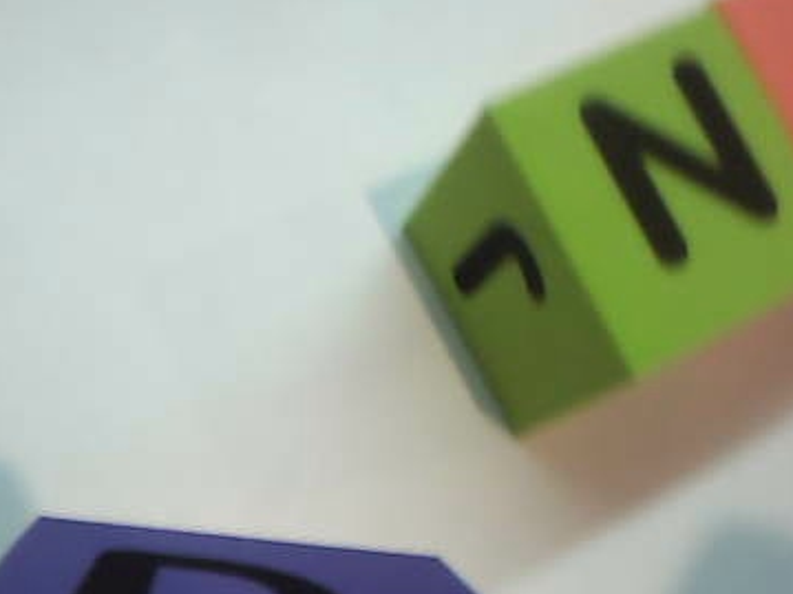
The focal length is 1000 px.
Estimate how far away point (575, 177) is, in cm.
16.4
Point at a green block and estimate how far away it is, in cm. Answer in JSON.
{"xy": [639, 294], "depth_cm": 16.2}
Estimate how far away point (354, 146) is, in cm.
21.4
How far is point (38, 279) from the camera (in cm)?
19.4
